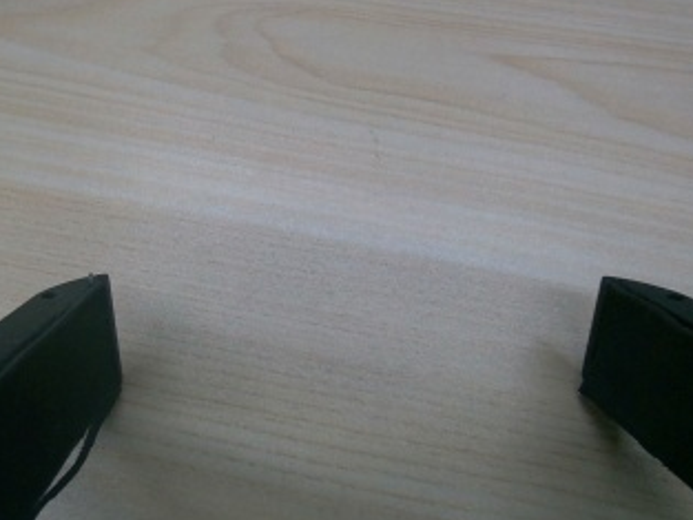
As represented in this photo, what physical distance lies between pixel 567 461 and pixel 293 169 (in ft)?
0.287

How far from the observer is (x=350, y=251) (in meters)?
0.113

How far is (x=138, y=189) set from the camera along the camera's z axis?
116 millimetres

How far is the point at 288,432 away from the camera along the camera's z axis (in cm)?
9.4

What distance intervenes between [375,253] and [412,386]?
1.23 inches

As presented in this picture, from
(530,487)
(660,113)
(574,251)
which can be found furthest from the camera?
(660,113)

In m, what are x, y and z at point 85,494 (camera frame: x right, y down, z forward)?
(-0.049, 0.044, 0.085)

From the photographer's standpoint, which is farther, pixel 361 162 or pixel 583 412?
pixel 361 162

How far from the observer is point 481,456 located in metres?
0.096

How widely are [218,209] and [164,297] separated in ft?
0.083

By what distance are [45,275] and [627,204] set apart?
0.459 feet

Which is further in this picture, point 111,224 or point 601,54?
point 601,54

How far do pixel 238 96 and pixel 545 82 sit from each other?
0.087m

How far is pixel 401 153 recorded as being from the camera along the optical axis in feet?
0.415

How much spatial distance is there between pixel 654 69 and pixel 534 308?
8.9 cm

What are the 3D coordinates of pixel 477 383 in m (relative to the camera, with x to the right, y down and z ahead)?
(0.027, 0.026, 0.102)

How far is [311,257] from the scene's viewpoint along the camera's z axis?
111 mm

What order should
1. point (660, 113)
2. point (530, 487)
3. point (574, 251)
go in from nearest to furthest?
1. point (530, 487)
2. point (574, 251)
3. point (660, 113)

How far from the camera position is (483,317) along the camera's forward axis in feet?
0.358

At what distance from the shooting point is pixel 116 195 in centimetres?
11.4

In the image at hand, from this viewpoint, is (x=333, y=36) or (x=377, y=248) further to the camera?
(x=333, y=36)

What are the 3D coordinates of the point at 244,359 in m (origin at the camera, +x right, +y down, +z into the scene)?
(-0.022, 0.021, 0.100)

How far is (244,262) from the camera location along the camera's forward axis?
10.9 centimetres
